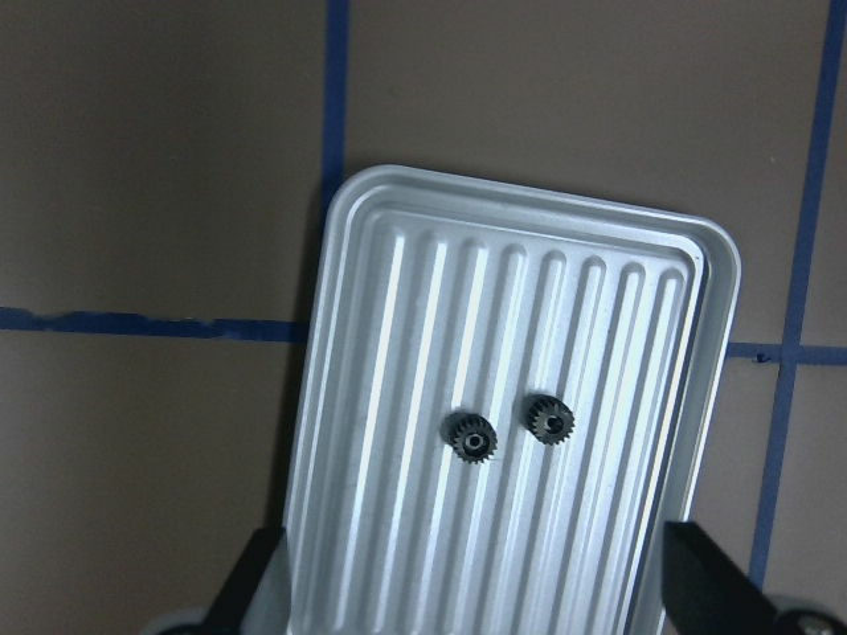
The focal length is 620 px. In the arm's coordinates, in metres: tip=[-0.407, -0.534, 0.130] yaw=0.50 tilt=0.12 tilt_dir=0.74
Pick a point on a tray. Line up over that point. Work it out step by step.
Tray: pixel (474, 296)
Spot straight below the gripper: (419, 413)
Error right in the image ≈ 0.027 m
Error up in the image ≈ 0.056 m
Image right, in the arm's axes = (cos(yaw), sin(yaw)) = (cos(0.50), sin(0.50)) = (0.878, 0.479)
Image up, in the arm's axes = (-sin(yaw), cos(yaw)) = (-0.479, 0.878)
Move = error right * image right + error up * image up = 0.027 * (0.878, 0.479) + 0.056 * (-0.479, 0.878) = (-0.003, 0.062) m
Target = tip + move = (-0.407, -0.534) + (-0.003, 0.062) = (-0.410, -0.472) m
Length of the move = sqrt((-0.003)^2 + 0.062^2) = 0.062 m
Already lined up (within 0.02 m)? 0.062 >= 0.02, so no
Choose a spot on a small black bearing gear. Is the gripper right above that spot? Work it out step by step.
Small black bearing gear: pixel (548, 416)
Spot straight below the gripper: (419, 413)
Error right in the image ≈ 0.061 m
Error up in the image ≈ -0.001 m
Image right, in the arm's axes = (cos(yaw), sin(yaw)) = (cos(0.50), sin(0.50)) = (0.878, 0.479)
Image up, in the arm's axes = (-sin(yaw), cos(yaw)) = (-0.479, 0.878)
Move = error right * image right + error up * image up = 0.061 * (0.878, 0.479) + (-0.001) * (-0.479, 0.878) = (0.054, 0.028) m
Target = tip + move = (-0.407, -0.534) + (0.054, 0.028) = (-0.353, -0.506) m
Length of the move = sqrt(0.054^2 + 0.028^2) = 0.061 m
Lined up (within 0.02 m)? 0.061 >= 0.02, so no
